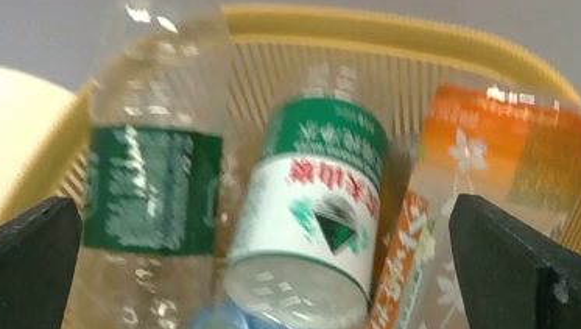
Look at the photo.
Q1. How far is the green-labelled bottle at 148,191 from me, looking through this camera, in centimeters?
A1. 28.7 cm

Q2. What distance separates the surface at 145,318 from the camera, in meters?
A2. 0.305 m

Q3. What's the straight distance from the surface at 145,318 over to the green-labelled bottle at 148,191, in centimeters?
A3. 6.0 cm

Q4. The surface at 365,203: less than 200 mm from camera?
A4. no

